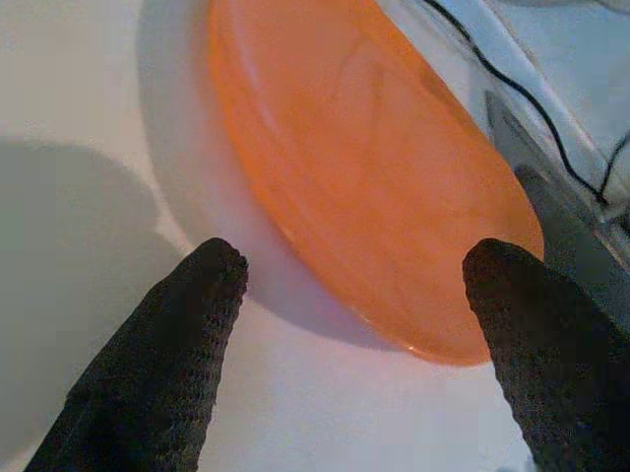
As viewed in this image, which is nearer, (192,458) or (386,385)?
(192,458)

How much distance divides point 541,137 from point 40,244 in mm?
507

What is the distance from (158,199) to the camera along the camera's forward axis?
11.8 centimetres

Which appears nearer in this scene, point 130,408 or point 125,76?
point 130,408

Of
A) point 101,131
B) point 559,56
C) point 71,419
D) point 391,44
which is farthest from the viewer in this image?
point 559,56

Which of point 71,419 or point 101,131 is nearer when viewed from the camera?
point 71,419

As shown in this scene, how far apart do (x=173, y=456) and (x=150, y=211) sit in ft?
0.23

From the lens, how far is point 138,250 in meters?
0.11

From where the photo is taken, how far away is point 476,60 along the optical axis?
1.407 feet

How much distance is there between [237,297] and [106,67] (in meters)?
0.08

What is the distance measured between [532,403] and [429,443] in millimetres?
98

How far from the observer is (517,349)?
0.08m

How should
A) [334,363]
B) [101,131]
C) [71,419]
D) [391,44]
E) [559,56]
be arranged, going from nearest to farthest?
[71,419], [101,131], [334,363], [391,44], [559,56]

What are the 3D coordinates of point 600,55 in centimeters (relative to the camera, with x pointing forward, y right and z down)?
(43.5, 30.5, -19.4)

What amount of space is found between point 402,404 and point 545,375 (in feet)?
0.31

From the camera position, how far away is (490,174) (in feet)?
0.84

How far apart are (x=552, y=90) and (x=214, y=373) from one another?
1.708 feet

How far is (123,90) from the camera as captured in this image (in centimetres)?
12.5

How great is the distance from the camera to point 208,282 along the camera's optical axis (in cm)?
8.2

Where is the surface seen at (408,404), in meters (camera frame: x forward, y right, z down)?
(0.157, 0.036, 0.064)

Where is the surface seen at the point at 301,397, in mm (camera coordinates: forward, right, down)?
(125, -4, 49)

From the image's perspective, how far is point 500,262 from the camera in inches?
3.54

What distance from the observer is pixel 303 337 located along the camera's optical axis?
13.1cm
